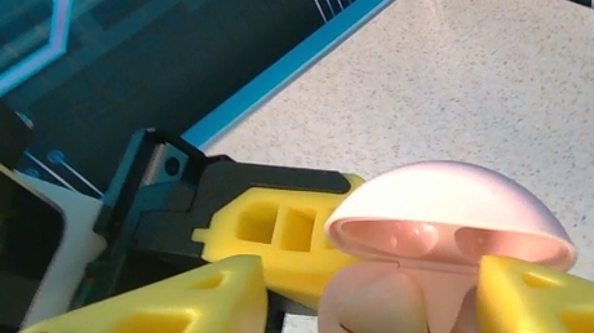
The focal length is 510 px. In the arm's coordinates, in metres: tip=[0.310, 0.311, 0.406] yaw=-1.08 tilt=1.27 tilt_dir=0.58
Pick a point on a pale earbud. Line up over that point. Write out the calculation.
Pale earbud: pixel (385, 314)
Going straight down, the gripper lands at: (379, 294)
Offset right in the image ≈ 0.000 m
Offset up in the image ≈ -0.004 m
Image right, in the arm's axes = (cos(yaw), sin(yaw)) = (cos(-1.08), sin(-1.08)) = (0.471, -0.882)
Image up, in the arm's axes = (-sin(yaw), cos(yaw)) = (0.882, 0.471)
Move = offset right * image right + offset up * image up = 0.000 * (0.471, -0.882) + (-0.004) * (0.882, 0.471) = (-0.004, -0.002) m
New position = tip + move = (0.310, 0.311) + (-0.004, -0.002) = (0.306, 0.309) m
Distance to move = sqrt((-0.004)^2 + (-0.002)^2) = 0.004 m
Lined up before moving (within 0.02 m)? 0.004 < 0.02, so yes
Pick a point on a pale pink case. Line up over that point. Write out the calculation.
Pale pink case: pixel (422, 220)
Going straight down, the gripper lands at: (379, 294)
Offset right in the image ≈ 0.011 m
Offset up in the image ≈ 0.006 m
Image right, in the arm's axes = (cos(yaw), sin(yaw)) = (cos(-1.08), sin(-1.08)) = (0.471, -0.882)
Image up, in the arm's axes = (-sin(yaw), cos(yaw)) = (0.882, 0.471)
Move = offset right * image right + offset up * image up = 0.011 * (0.471, -0.882) + 0.006 * (0.882, 0.471) = (0.010, -0.007) m
New position = tip + move = (0.310, 0.311) + (0.010, -0.007) = (0.320, 0.304) m
Distance to move = sqrt(0.010^2 + (-0.007)^2) = 0.012 m
Lined up before moving (within 0.02 m)? 0.012 < 0.02, so yes
